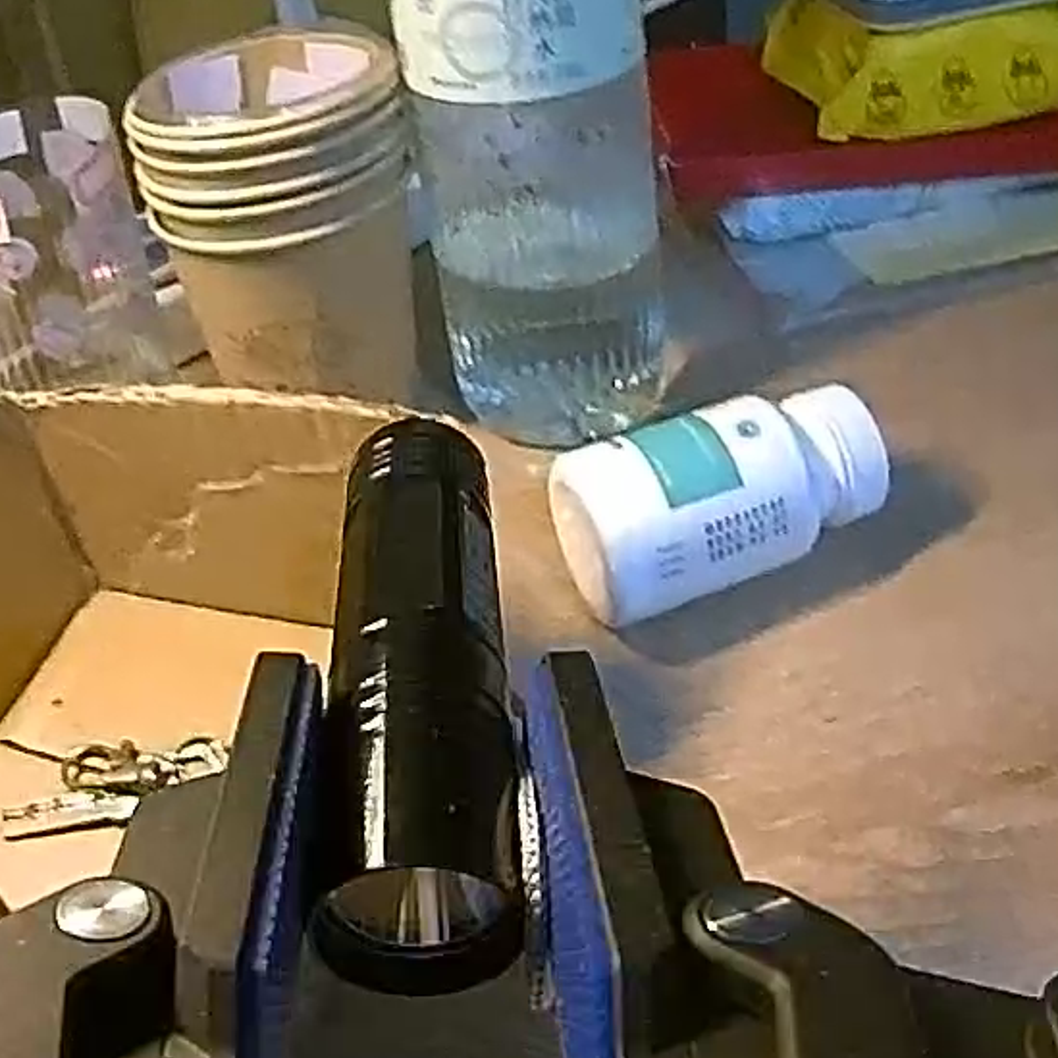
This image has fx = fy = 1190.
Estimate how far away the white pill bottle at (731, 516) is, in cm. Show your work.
Real span ≈ 4.1 cm
Opposite edges: (694, 411), (753, 578)
Apparent span = √((753 − 694)² + (578 − 411)²) = 177 px
Depth = focal length × real span / apparent span = 1190 × 4.1 / 177 = 27.6 cm
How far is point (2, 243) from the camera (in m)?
0.30
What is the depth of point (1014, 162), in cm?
38.7
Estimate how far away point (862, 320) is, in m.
0.36
